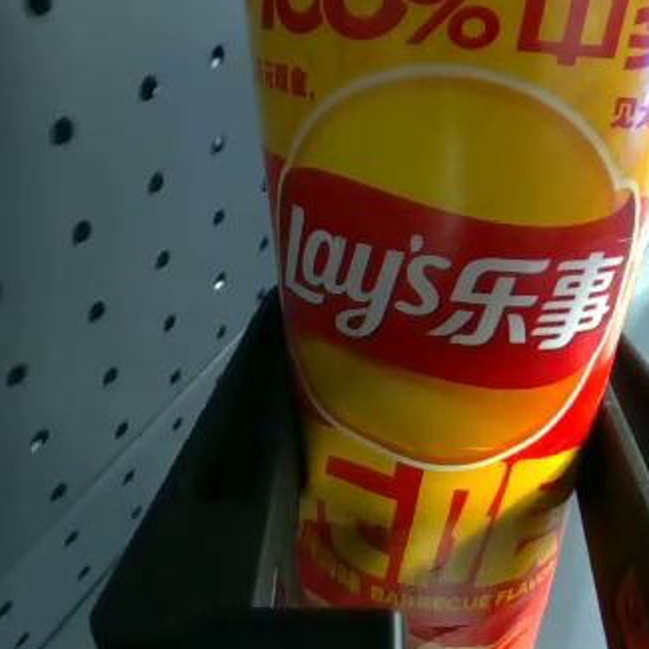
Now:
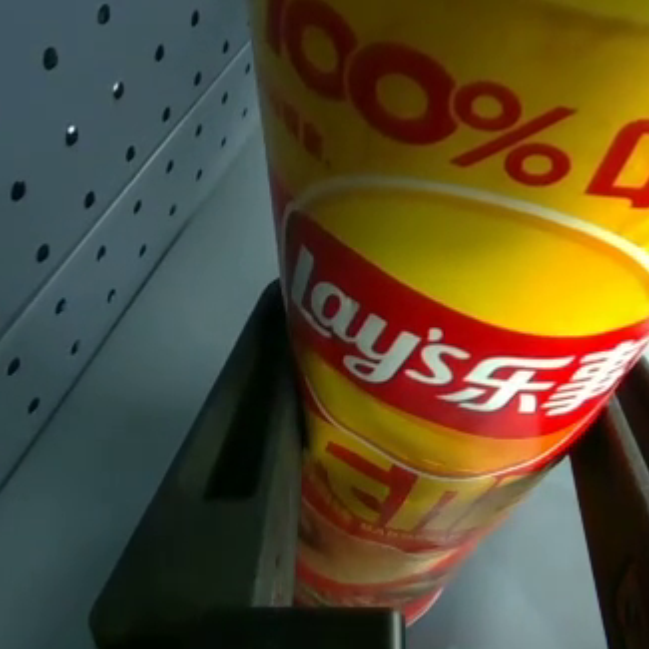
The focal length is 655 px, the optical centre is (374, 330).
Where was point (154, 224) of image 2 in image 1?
hidden
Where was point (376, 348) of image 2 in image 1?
on the gripper
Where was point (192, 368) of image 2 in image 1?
hidden
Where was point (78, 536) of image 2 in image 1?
out of view
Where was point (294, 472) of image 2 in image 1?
on the gripper
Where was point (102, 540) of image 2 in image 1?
out of view
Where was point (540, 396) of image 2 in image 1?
on the gripper
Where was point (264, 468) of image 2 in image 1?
on the gripper
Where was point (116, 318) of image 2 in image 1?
hidden
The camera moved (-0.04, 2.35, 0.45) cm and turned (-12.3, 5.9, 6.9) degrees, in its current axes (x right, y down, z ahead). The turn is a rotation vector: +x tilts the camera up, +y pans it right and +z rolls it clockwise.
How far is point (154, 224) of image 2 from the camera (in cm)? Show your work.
In image 1: hidden, so can't triangulate
Depth ≈ 25.7 cm
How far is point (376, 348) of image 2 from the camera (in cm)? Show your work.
In image 1: it moves with the camera, so can't triangulate
Depth ≈ 7.1 cm
